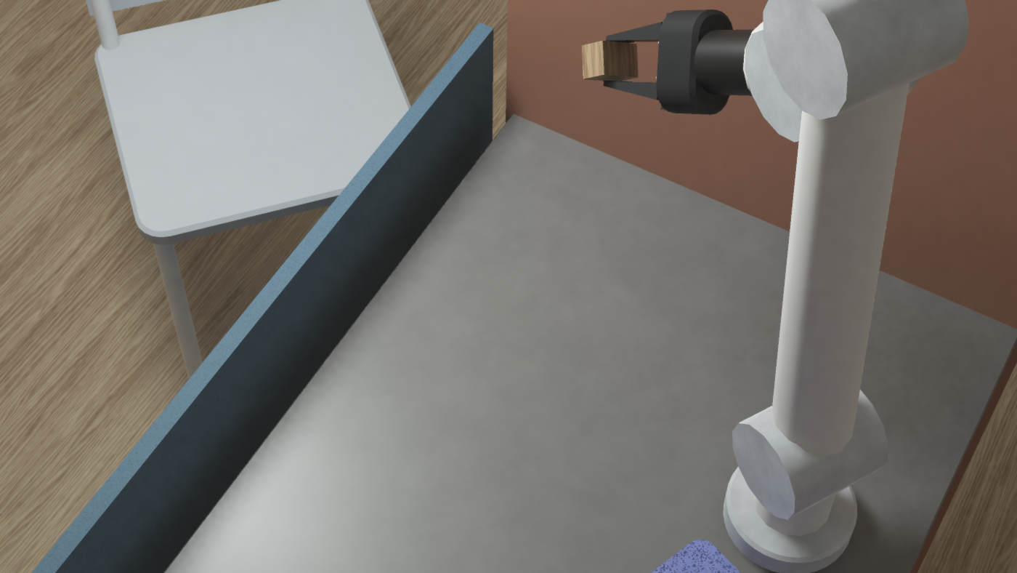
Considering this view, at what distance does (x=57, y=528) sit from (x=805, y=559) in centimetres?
133.8

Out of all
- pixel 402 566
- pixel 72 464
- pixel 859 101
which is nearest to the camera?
pixel 859 101

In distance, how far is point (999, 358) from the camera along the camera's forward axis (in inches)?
74.91

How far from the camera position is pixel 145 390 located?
2.726 meters

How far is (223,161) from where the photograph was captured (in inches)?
95.32

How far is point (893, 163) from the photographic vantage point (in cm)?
134.3

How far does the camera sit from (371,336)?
6.265 feet

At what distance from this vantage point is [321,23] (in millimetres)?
2594

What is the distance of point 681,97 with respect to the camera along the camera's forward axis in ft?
5.206

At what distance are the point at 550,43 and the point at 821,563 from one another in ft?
2.288

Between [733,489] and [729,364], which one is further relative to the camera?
[729,364]

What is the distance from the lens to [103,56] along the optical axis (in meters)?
2.545

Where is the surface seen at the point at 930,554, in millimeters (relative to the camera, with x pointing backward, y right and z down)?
(-2566, 661, 419)

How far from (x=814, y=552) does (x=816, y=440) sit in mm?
184

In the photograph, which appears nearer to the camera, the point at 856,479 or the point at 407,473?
the point at 856,479

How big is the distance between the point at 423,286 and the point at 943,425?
62.1cm

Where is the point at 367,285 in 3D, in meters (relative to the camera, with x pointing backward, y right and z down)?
(-2.025, -0.174, -0.001)
